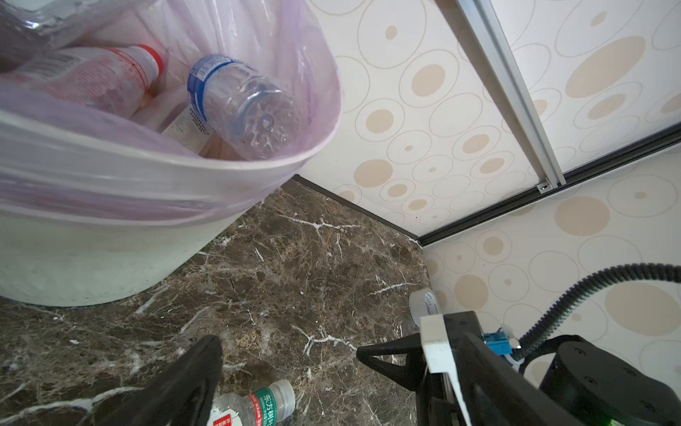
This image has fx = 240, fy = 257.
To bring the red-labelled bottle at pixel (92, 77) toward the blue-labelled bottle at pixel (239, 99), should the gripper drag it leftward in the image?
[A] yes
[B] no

B

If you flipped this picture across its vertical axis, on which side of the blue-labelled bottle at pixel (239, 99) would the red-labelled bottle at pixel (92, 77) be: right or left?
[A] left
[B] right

B

